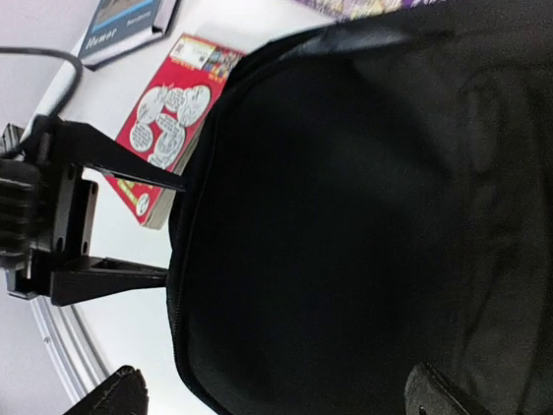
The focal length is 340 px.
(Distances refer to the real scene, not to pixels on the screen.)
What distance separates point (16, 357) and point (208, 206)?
545mm

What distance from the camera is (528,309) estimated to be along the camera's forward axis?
0.486 ft

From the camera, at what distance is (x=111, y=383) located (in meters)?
0.078

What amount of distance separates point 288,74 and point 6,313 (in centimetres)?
63.4

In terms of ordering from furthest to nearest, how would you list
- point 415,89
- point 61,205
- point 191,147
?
1. point 191,147
2. point 415,89
3. point 61,205

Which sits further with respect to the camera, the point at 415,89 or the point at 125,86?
the point at 125,86

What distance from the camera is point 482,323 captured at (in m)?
0.166

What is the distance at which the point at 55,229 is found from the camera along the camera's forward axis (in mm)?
149

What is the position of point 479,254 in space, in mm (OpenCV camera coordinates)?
(120, 27, 175)

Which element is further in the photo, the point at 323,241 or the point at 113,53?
the point at 113,53

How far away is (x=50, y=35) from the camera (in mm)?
498

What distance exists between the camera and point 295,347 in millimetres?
205

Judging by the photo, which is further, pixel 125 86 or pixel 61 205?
pixel 125 86

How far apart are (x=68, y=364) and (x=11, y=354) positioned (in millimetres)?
235

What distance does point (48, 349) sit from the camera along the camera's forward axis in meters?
0.378

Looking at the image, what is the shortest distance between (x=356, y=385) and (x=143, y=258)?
0.250 meters

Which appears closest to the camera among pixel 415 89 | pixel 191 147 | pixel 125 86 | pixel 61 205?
pixel 61 205

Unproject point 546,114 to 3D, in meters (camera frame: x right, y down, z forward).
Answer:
(0.163, -0.057, 0.155)

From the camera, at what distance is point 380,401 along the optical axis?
0.605ft

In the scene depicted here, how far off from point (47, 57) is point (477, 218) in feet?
2.425

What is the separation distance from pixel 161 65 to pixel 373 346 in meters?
0.363

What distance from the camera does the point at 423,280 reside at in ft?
0.628

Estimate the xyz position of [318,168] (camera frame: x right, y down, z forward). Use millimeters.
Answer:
(27, -25, 215)
